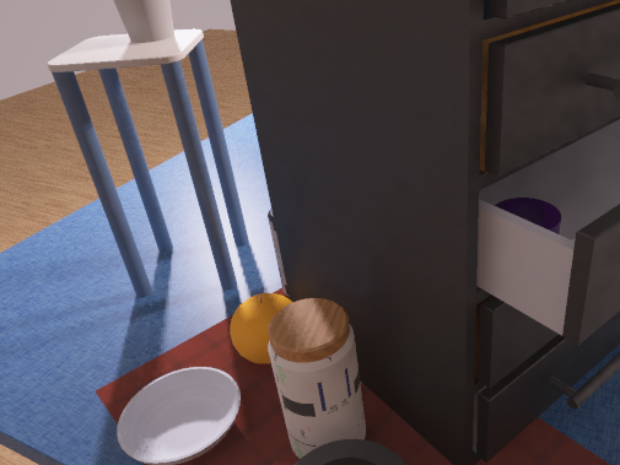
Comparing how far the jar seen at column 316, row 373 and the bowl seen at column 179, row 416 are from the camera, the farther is the bowl.
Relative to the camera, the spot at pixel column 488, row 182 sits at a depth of 0.354 m.
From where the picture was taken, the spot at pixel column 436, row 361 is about 0.459 m away.
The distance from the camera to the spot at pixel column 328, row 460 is 0.478 m.
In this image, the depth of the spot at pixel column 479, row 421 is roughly 0.469 m.
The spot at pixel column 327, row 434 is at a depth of 0.500 m.
